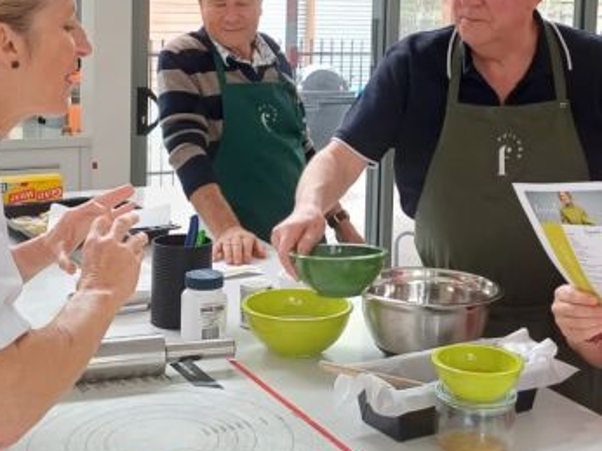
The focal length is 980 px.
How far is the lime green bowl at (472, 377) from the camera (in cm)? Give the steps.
Edge pixels: (432, 363), (524, 363)
True size ≈ 13.0 cm
Size in pixels = 524 − 432 = 92 px
Depth = focal length × true size ÷ size in pixels = 980 × 13.0 ÷ 92 = 138.5 cm
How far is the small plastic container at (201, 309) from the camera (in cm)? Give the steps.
Edge pixels: (203, 268), (203, 340)
True size ≈ 12.7 cm
Size in pixels = 340 − 268 = 72 px
Depth = focal length × true size ÷ size in pixels = 980 × 12.7 ÷ 72 = 172.9 cm
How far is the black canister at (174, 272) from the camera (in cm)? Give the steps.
Edge pixels: (187, 235), (156, 327)
True size ≈ 18.3 cm
Size in pixels = √((187 − 156)² + (327 − 235)²) = 97 px
Depth = focal length × true size ÷ size in pixels = 980 × 18.3 ÷ 97 = 184.9 cm
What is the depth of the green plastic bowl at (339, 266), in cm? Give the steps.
Edge pixels: (294, 266), (384, 266)
True size ≈ 16.0 cm
Size in pixels = 384 − 294 = 90 px
Depth = focal length × true size ÷ size in pixels = 980 × 16.0 ÷ 90 = 174.2 cm
